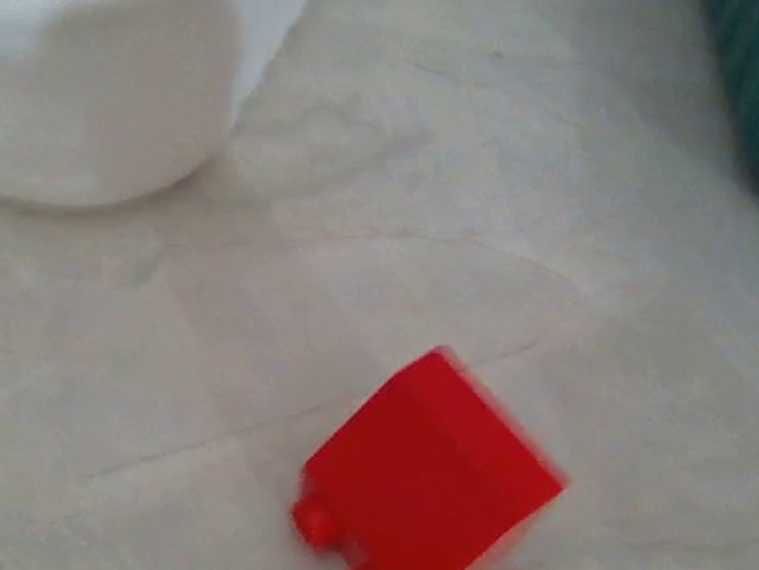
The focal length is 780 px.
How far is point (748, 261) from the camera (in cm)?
19.0
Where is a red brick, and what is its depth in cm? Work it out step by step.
Location: (428, 481)
Edge pixels: (350, 417), (475, 563)
Span in the image = √((475 − 350)² + (563 − 417)²) = 192 px
Physical span ≈ 3.2 cm
Depth = focal length × physical span / span in the image = 780 × 3.2 / 192 = 13.0 cm
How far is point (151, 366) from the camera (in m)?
0.167
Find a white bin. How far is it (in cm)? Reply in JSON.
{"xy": [40, 102], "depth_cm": 15.1}
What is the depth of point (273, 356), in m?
0.169
